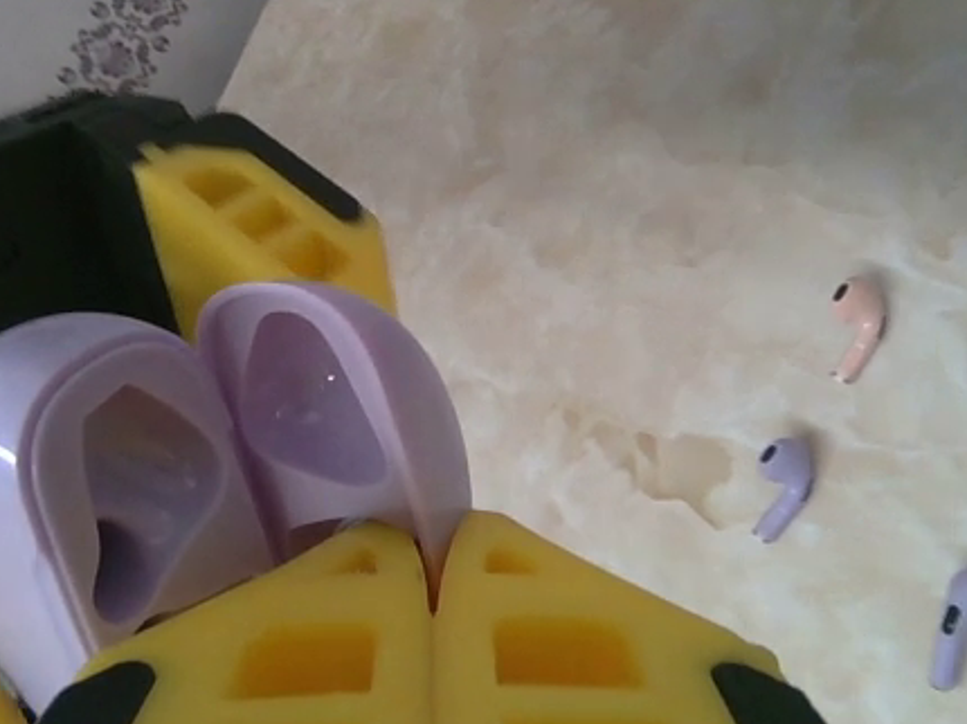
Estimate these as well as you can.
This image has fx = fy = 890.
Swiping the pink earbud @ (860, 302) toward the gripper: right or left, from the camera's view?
left
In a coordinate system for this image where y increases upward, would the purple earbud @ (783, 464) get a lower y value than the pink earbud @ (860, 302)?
yes
